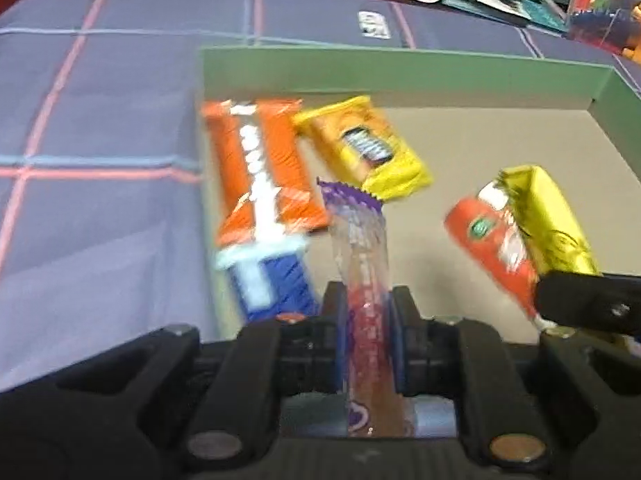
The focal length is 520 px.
Tip to tip, the yellow foil packet at (353, 135) measures about 84 mm.
Judging by eye, the green-rimmed box is 432 mm from the camera.
